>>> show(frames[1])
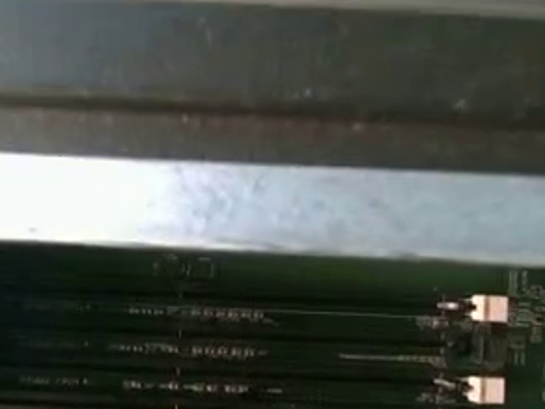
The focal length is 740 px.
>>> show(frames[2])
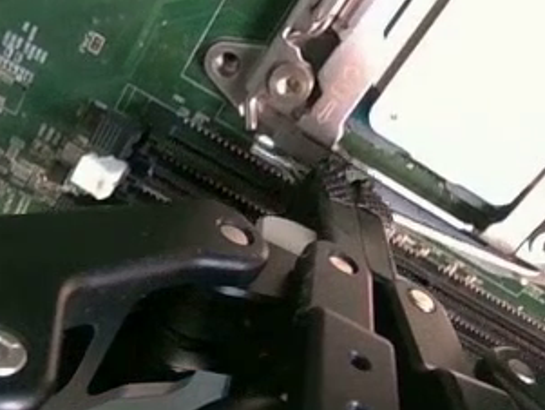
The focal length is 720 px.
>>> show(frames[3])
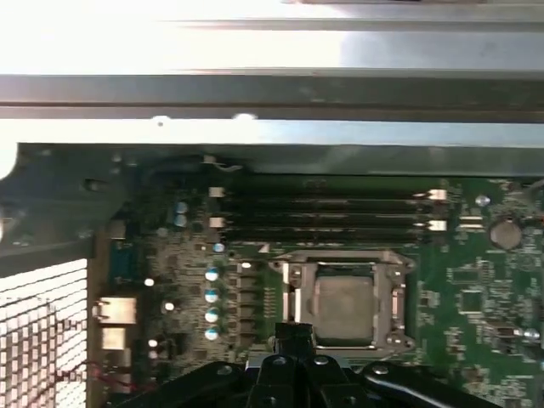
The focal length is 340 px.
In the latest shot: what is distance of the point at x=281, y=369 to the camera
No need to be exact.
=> 11 centimetres.
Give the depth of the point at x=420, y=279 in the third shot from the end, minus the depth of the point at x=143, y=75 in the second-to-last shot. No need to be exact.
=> 5 centimetres.
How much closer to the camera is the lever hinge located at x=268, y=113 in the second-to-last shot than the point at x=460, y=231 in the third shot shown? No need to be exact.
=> 9 centimetres.
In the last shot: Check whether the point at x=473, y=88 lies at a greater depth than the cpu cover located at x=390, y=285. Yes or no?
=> No.
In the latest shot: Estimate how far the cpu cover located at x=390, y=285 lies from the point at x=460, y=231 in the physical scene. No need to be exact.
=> 6 centimetres.
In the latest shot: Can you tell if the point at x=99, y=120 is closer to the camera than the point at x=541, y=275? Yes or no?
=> Yes.
